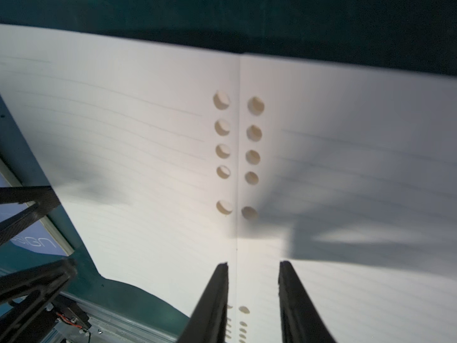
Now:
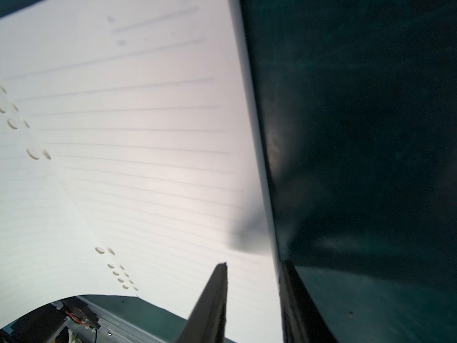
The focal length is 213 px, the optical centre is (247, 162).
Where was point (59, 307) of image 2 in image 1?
[49, 308]
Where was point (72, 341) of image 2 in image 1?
out of view
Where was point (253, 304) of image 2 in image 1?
[199, 240]
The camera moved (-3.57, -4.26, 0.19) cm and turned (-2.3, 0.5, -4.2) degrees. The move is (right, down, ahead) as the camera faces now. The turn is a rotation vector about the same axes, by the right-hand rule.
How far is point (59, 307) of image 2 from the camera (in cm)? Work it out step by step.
In image 1: (49, 308)
Lens distortion: small, but non-square pixels can throw off triangulation
Depth: about 40.4 cm
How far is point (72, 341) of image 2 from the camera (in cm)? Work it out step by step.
In image 1: out of view, so can't triangulate
Depth: about 63.9 cm
